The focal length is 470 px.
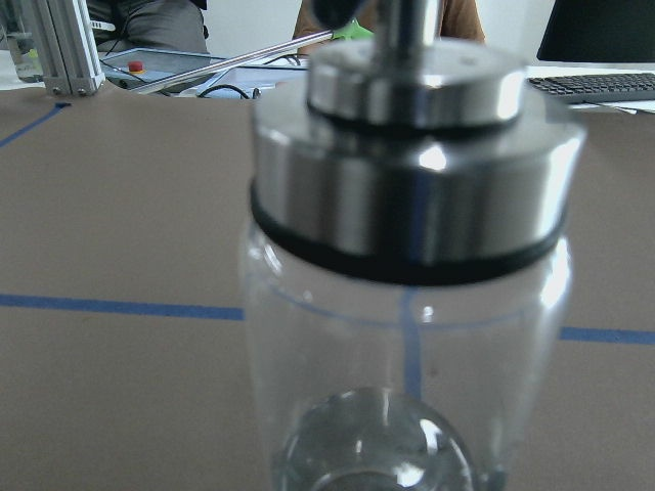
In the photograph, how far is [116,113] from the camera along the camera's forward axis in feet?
1.839

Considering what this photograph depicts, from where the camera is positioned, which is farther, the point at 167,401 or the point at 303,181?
the point at 167,401

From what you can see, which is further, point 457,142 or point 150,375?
point 150,375

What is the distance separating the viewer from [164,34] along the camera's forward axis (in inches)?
54.24

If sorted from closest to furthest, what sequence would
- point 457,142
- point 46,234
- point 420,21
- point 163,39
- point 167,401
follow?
point 420,21
point 457,142
point 167,401
point 46,234
point 163,39

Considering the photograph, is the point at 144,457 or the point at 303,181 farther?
the point at 144,457

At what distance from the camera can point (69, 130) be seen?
511 mm

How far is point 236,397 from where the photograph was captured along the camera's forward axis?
0.227m

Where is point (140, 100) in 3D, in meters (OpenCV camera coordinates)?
(-0.237, -0.181, 0.597)

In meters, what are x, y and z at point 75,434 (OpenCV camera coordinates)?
(-0.112, 0.084, 0.209)

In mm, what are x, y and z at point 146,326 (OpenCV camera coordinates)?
(-102, 47, 266)

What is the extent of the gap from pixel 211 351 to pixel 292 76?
2.727 ft

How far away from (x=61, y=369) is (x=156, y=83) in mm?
775

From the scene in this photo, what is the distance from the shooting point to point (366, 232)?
0.166m

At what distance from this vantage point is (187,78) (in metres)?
0.927

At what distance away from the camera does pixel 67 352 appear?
0.249 metres

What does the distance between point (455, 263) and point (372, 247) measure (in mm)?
44

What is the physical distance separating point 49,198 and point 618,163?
522 millimetres

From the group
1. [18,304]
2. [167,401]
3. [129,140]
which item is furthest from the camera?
[129,140]

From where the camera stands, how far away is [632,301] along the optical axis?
293 mm

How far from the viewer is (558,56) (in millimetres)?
670

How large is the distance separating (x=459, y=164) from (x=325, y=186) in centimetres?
4.8

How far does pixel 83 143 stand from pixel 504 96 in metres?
0.408
